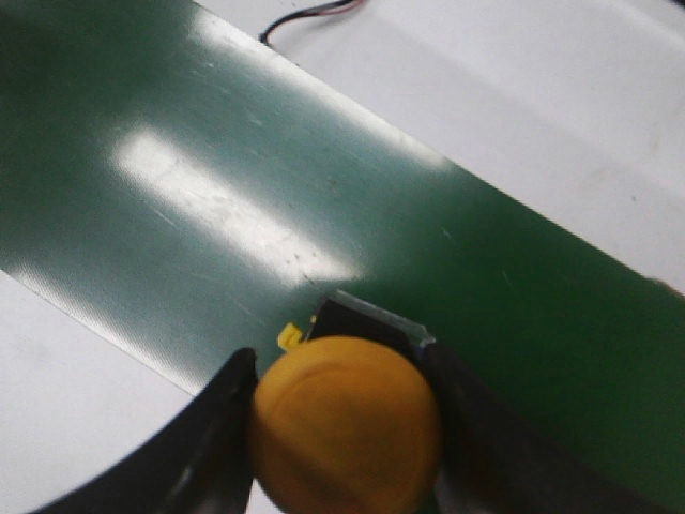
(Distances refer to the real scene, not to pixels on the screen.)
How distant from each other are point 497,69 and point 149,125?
200 millimetres

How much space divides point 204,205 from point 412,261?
3.72 inches

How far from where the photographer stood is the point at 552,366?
0.224 m

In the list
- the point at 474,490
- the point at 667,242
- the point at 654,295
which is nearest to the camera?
the point at 474,490

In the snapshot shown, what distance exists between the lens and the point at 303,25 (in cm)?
31.2

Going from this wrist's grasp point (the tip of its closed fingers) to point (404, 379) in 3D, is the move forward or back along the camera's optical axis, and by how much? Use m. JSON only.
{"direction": "back", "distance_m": 0.022}

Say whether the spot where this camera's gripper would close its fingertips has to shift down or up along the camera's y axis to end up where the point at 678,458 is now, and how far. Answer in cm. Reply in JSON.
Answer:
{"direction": "down", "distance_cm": 5.7}

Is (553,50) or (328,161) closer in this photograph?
(328,161)

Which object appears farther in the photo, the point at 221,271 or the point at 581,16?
the point at 581,16

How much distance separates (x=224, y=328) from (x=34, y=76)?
142 mm

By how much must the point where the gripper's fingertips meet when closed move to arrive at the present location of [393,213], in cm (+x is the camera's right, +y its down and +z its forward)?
(2.1, -4.6, 11.5)

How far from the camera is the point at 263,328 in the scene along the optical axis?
228 millimetres

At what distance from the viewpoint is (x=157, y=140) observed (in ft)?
0.775

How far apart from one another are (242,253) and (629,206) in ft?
0.729

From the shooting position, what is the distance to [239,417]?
0.298 feet

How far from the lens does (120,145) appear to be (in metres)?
0.237

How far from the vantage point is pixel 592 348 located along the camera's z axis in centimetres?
22.5

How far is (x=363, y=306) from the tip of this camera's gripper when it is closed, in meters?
0.028

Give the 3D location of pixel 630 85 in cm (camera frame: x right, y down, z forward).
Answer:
(17.3, -9.5, 31.6)

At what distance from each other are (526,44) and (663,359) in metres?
0.193

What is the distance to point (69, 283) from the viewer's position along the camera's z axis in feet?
0.760

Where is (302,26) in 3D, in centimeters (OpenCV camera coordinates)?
(-2.2, -12.9, 31.2)

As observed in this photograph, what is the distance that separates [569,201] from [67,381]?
0.301 metres

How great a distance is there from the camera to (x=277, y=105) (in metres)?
0.236

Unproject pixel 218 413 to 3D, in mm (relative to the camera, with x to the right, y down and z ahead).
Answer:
(-19, 27, 85)

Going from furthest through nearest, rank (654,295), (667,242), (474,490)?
(667,242), (654,295), (474,490)

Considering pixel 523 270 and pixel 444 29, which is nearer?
pixel 523 270
